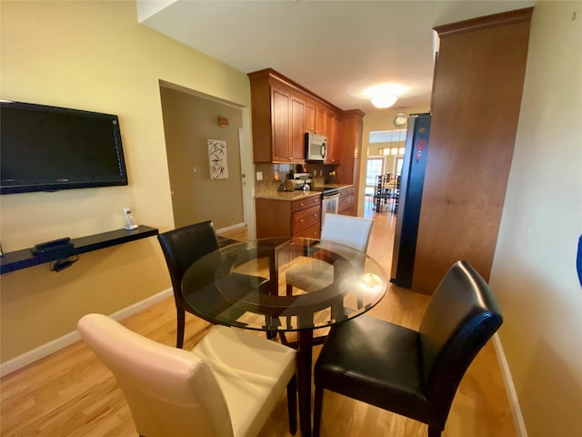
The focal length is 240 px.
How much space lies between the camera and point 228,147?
180 inches

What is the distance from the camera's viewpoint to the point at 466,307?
816mm

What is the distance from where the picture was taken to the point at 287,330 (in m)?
1.01

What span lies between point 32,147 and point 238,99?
1933 millimetres

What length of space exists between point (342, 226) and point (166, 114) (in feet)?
10.2

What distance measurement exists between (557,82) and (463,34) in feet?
3.26

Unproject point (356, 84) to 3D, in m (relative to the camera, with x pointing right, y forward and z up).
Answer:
(0.89, 3.24, 1.80)

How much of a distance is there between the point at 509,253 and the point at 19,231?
3.24 m

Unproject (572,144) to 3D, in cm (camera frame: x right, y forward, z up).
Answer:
(125, 107, 33)

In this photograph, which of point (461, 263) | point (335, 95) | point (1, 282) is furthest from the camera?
point (335, 95)

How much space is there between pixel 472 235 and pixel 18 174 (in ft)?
10.9

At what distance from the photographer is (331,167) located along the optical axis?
5.54 m

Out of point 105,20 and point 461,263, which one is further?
point 105,20

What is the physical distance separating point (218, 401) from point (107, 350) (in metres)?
0.31

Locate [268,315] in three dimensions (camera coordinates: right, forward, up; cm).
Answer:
(-11, 115, -46)

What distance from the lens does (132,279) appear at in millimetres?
2098

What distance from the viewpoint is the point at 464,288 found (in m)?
0.93

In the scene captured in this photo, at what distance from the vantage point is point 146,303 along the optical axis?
2207 millimetres

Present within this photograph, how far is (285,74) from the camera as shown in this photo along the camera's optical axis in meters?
2.92

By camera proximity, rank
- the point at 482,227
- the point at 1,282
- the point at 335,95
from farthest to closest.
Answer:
the point at 335,95
the point at 482,227
the point at 1,282

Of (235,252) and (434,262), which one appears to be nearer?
(235,252)

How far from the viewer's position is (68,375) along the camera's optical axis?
153 centimetres

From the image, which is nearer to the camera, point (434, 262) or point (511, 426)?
point (511, 426)
